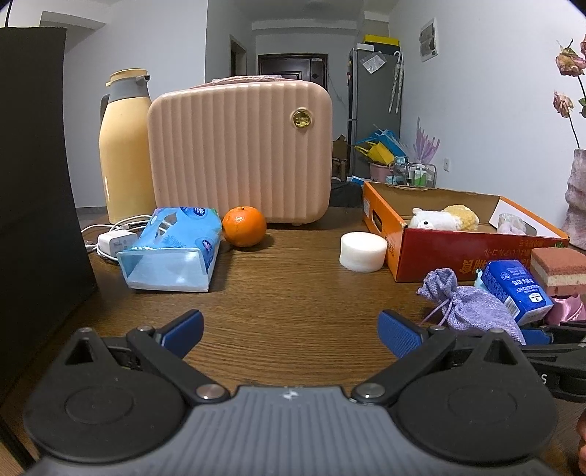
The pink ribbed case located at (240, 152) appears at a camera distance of 39 cm.
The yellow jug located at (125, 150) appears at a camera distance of 41 cm.
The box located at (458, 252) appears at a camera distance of 28 cm.
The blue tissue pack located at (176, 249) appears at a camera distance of 26 cm.
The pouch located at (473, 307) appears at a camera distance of 19 cm.
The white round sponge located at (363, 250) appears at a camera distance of 32 cm.
